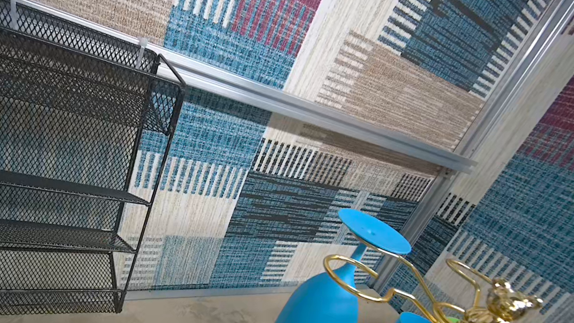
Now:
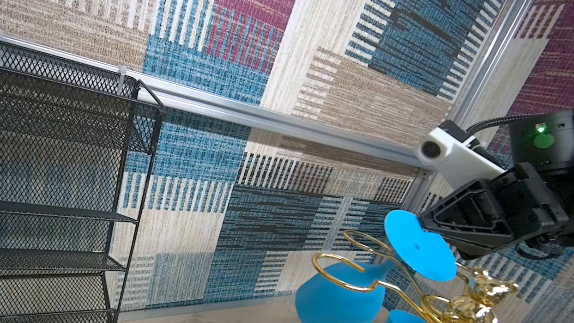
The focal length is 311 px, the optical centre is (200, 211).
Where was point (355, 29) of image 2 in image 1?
[391, 14]
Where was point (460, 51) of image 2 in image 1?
[500, 45]
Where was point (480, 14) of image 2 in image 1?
[527, 5]
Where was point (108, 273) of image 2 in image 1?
[117, 254]
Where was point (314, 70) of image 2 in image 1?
[343, 55]
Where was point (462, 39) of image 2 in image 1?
[505, 32]
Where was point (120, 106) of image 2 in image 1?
[138, 81]
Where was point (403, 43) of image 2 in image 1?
[441, 32]
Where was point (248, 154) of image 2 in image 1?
[266, 140]
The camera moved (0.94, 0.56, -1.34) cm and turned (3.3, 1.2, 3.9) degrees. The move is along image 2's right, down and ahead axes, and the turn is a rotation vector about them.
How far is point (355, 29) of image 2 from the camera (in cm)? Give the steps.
In image 1: (391, 14)
Lens distortion: small, but non-square pixels can throw off triangulation
Depth ≈ 54.8 cm
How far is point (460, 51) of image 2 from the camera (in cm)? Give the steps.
In image 1: (500, 45)
Lens distortion: small, but non-square pixels can throw off triangulation
Depth ≈ 68.7 cm
